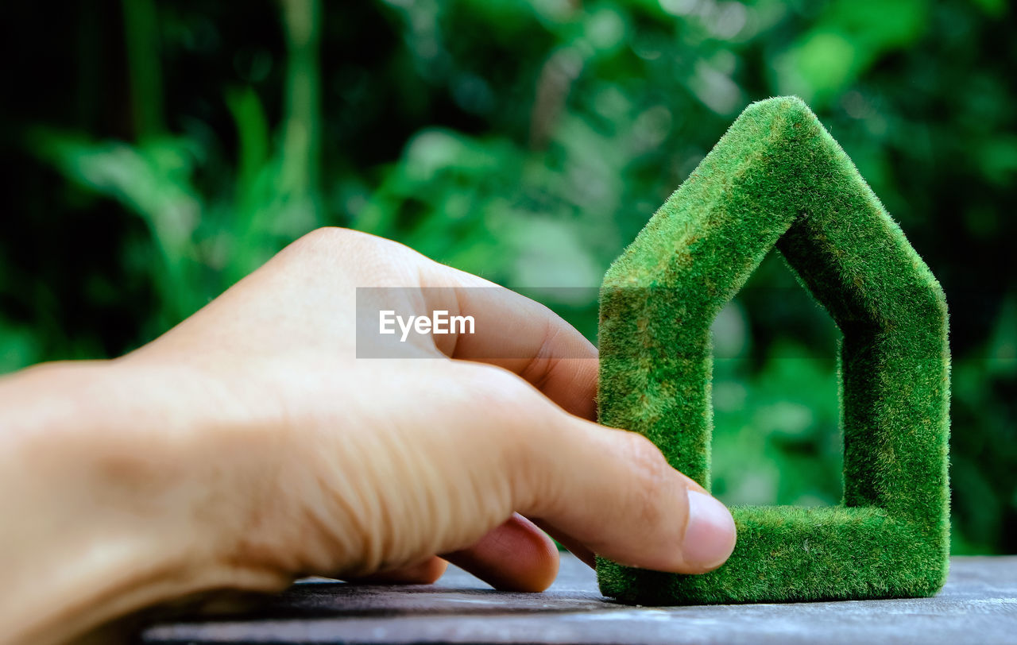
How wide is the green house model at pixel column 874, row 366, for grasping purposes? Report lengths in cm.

About 7.9 centimetres.

